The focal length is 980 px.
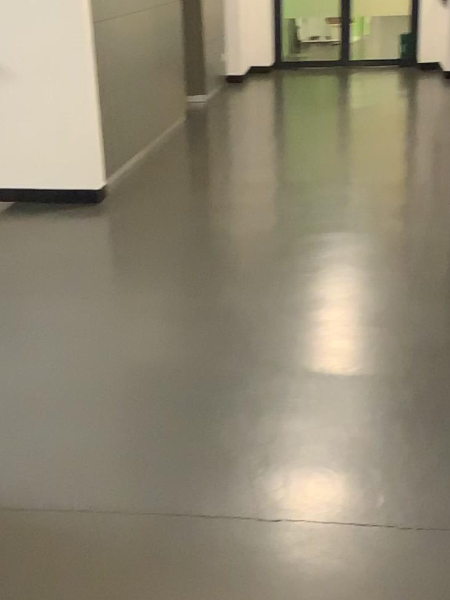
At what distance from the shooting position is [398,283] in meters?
4.58

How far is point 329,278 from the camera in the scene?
184 inches

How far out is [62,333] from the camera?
163 inches

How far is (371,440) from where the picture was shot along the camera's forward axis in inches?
124

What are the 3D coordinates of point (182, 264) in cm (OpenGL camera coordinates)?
(-22, 18, -498)

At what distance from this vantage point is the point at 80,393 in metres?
3.57

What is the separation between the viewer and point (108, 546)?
8.68 feet

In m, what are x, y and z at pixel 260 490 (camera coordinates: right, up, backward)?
(0.11, -0.56, -2.88)

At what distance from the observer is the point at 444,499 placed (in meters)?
2.80

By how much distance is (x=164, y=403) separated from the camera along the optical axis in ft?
11.4

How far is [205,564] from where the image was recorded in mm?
2553
